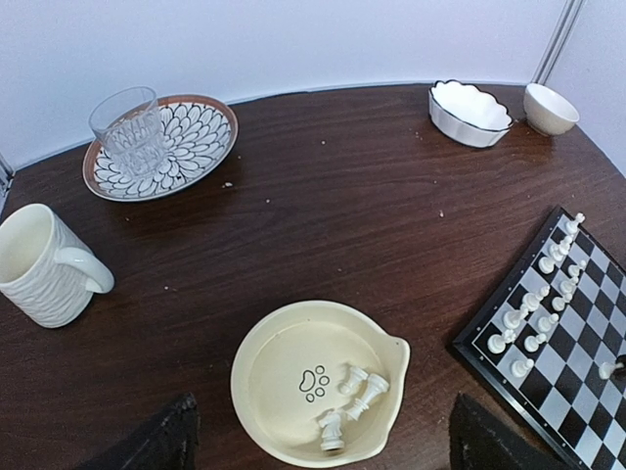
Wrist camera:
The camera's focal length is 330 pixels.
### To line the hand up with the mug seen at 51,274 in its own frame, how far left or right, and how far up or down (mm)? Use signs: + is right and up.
(-238, -28)

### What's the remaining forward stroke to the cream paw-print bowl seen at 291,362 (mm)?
129

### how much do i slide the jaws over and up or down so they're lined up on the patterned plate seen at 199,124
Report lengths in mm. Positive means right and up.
(-175, +66)

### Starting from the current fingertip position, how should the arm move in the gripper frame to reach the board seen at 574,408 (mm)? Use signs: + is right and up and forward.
(+242, -151, +80)

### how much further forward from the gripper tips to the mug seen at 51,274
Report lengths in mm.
123

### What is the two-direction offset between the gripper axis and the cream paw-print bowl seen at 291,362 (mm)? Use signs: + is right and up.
(-27, -106)

